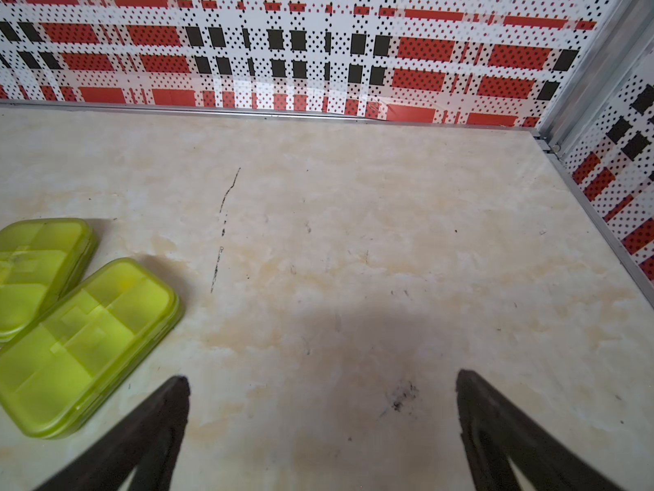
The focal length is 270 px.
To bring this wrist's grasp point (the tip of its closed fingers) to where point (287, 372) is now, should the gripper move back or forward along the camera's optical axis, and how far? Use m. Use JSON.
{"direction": "forward", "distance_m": 0.088}

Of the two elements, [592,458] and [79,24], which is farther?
[79,24]

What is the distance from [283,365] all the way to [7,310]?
0.616ft

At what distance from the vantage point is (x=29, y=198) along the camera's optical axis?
26.8cm

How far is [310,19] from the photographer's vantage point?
0.345 meters

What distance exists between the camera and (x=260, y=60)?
15.09 inches

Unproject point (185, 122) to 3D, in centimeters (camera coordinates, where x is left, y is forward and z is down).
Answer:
(19.1, 36.3, -15.5)

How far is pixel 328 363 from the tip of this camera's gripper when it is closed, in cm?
9.7

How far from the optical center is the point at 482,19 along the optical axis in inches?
13.03

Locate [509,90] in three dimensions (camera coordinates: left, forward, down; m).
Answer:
(-0.249, 0.380, -0.198)

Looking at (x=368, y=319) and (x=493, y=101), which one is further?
(x=493, y=101)

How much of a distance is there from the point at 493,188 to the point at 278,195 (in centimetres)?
23.3

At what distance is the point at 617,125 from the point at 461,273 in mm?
291

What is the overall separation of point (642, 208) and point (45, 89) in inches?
31.96

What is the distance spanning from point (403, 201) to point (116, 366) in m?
0.265

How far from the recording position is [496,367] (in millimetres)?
193

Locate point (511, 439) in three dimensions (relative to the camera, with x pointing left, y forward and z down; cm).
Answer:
(-4.9, 7.5, 4.8)

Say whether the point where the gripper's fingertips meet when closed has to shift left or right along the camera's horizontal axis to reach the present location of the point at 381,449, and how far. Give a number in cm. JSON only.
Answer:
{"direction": "right", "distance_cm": 3.4}

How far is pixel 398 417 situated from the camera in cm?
17.2

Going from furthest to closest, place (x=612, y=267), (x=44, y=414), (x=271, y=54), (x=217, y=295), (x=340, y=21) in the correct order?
(x=271, y=54), (x=340, y=21), (x=612, y=267), (x=217, y=295), (x=44, y=414)

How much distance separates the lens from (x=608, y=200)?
0.342 m

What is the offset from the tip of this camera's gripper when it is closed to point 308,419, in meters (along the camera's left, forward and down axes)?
(0.009, 0.074, 0.050)

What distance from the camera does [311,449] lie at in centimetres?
16.1

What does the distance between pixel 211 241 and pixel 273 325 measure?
3.84 inches

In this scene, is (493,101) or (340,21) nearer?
(340,21)

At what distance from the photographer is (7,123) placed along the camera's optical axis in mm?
344

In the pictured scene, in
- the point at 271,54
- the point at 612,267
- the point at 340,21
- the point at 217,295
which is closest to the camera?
the point at 217,295
